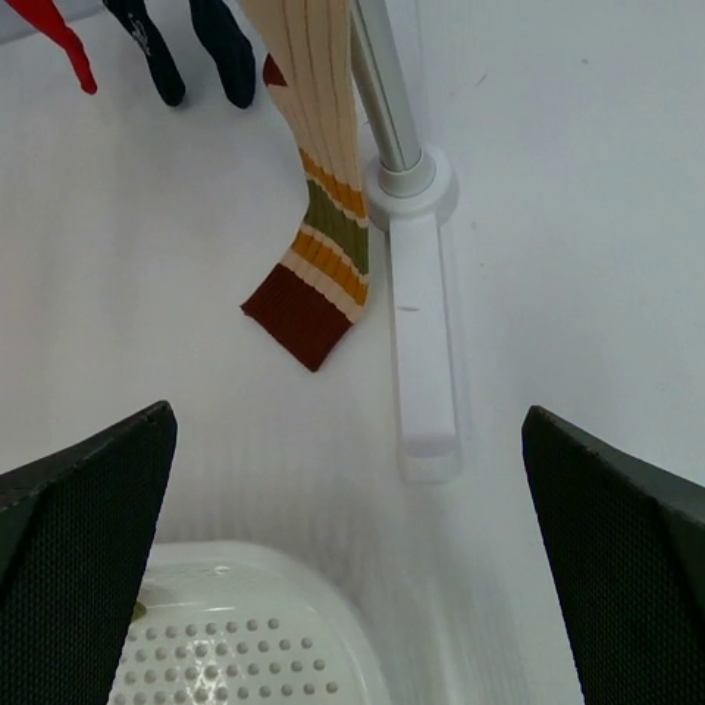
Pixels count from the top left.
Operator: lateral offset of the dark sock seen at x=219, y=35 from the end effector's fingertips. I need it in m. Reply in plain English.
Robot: The TCP must translate sideways to align with the dark sock seen at x=219, y=35, by 0.100 m to the left.
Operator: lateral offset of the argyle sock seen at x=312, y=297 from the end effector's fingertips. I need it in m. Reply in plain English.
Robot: The TCP must translate sideways to align with the argyle sock seen at x=312, y=297, by 0.027 m to the left.
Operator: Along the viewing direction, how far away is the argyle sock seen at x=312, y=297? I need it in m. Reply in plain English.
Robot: The depth at the argyle sock seen at x=312, y=297 is 0.360 m.
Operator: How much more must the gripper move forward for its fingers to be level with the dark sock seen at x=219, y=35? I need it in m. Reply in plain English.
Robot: The along-axis distance from the fingertips to the dark sock seen at x=219, y=35 works out to 0.360 m.
